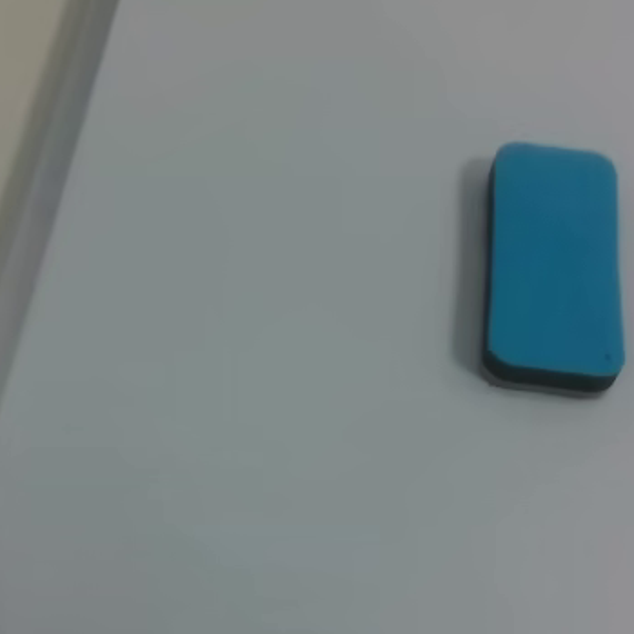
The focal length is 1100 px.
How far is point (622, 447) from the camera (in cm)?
39.6
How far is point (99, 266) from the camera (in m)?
0.425
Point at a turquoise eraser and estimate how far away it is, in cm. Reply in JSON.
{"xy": [551, 335], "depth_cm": 40.4}
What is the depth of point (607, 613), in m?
0.358
